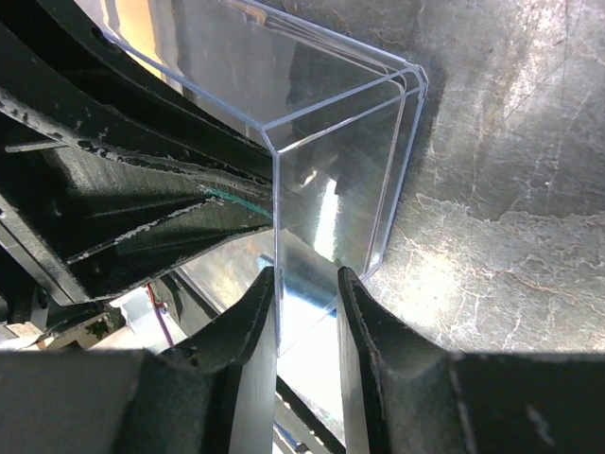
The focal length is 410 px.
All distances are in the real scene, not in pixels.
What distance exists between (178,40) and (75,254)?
0.136 m

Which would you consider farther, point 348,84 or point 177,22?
point 177,22

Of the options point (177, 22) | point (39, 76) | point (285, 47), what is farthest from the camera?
point (177, 22)

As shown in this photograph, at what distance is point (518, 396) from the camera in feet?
0.102

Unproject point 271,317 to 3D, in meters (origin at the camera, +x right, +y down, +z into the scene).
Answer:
(-0.008, 0.024, 0.107)

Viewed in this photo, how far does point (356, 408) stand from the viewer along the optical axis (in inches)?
3.36

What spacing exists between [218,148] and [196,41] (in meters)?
0.092

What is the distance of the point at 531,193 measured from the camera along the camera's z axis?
4.50 inches

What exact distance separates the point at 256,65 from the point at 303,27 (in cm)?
3.3

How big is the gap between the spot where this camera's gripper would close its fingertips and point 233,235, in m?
0.032

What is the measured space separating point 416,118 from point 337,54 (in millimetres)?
38

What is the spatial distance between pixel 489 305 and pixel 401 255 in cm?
3.9

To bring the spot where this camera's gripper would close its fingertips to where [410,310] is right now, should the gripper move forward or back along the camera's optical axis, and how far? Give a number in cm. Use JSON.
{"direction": "forward", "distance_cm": 2.9}

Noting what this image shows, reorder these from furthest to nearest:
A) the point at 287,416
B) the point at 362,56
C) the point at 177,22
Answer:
the point at 287,416
the point at 177,22
the point at 362,56

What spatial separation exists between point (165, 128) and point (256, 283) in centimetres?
5.7

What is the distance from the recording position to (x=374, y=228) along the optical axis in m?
0.168

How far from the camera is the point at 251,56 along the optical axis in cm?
17.7

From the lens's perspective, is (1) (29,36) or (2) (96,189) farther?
(2) (96,189)

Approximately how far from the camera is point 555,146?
4.09 inches

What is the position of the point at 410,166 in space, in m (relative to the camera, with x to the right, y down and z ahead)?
(0.038, -0.021, 0.143)

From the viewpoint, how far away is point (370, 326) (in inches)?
3.54

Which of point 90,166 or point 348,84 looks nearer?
point 90,166

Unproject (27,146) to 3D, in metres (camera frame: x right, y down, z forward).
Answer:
(-0.066, -0.019, 0.099)

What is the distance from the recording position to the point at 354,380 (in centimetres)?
9.0

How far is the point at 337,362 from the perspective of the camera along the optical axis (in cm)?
25.7

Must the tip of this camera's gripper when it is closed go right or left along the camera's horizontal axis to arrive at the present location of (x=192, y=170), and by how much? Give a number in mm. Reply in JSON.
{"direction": "left", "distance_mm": 35}

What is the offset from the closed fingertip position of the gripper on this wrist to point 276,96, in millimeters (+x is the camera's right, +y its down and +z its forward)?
(-14, -74, 26)
